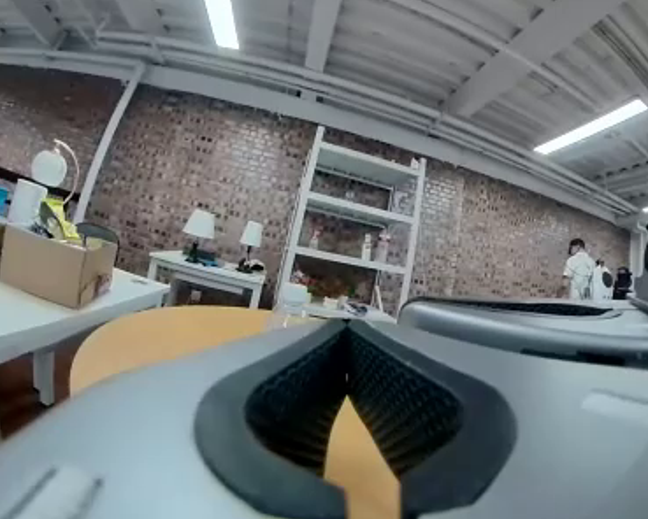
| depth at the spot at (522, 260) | 2.97m. |
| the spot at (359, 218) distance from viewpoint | 2.53m. |
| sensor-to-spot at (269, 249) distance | 2.50m. |
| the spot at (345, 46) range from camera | 1.93m. |
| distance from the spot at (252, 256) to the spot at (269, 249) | 0.18m. |
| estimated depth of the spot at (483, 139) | 2.44m. |
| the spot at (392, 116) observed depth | 2.35m. |
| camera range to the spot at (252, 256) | 2.48m. |
